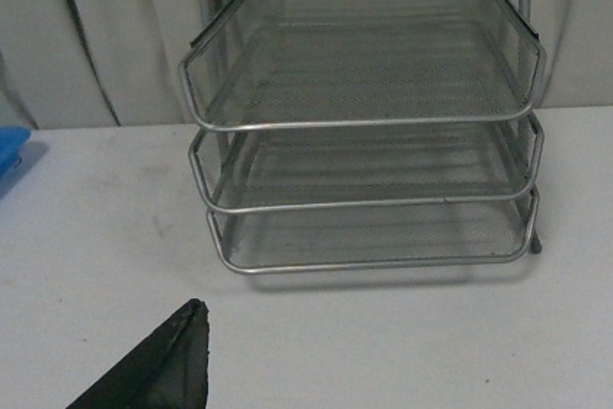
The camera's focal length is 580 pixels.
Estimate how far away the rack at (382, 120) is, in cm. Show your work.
Real size ≈ 25.0 cm
Opposite edges: (186, 100), (538, 88)
Apparent size = sqrt((538 - 186)^2 + (100 - 88)^2) = 352 px
Distance from the camera = focal length * real size / apparent size = 580 * 25.0 / 352 = 41.2 cm
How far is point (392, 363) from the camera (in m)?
0.431
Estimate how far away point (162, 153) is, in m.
0.713
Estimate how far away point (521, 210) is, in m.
0.499
